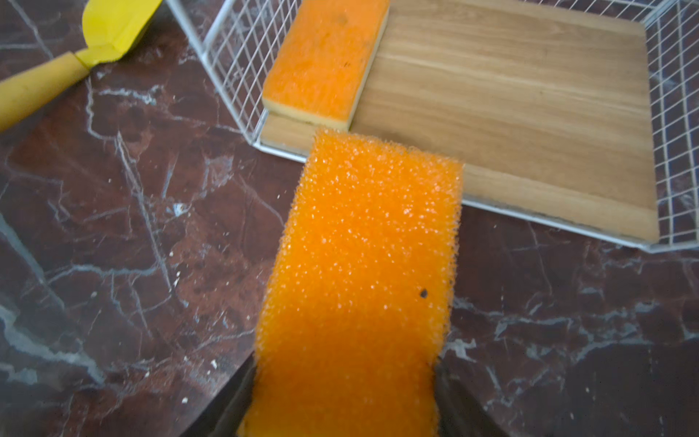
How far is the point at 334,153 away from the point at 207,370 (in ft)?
0.518

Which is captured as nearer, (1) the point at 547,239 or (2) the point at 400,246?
(2) the point at 400,246

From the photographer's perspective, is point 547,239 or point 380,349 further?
point 547,239

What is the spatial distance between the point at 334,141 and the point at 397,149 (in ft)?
0.094

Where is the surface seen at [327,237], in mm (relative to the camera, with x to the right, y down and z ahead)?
(-5, 6, 96)

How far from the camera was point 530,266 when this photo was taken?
0.176 m

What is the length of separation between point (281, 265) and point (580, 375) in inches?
8.04

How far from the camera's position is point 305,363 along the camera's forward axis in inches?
3.22

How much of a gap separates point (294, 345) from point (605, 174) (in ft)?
0.787

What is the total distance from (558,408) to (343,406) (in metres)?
0.166

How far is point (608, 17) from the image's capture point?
0.717 feet

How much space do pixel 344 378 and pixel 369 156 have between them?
81mm

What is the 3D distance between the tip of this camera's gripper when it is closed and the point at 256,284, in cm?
10.2

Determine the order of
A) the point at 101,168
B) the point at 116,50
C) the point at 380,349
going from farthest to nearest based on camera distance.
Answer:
the point at 116,50 > the point at 101,168 > the point at 380,349

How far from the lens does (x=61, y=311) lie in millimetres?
175

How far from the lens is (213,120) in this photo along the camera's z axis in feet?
0.701

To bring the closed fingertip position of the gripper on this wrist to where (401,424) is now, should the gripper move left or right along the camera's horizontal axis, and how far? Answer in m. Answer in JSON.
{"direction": "right", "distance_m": 0.020}

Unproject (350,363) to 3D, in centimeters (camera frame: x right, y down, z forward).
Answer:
(0.3, 4.5, 8.2)

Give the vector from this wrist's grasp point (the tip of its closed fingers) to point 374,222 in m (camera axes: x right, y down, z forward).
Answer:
(0.015, -0.050, 0.004)

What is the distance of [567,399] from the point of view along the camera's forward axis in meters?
0.155

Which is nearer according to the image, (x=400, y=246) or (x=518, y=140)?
(x=400, y=246)

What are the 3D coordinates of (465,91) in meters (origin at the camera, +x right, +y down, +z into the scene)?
(0.103, -0.099, 0.201)

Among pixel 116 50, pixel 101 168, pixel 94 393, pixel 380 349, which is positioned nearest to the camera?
pixel 380 349

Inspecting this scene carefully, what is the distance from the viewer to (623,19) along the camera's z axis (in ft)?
0.714

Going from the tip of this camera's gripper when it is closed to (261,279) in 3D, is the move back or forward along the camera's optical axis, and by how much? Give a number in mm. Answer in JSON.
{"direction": "forward", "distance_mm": 83}

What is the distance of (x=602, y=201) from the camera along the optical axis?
0.174 meters

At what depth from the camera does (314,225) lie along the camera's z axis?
98 mm
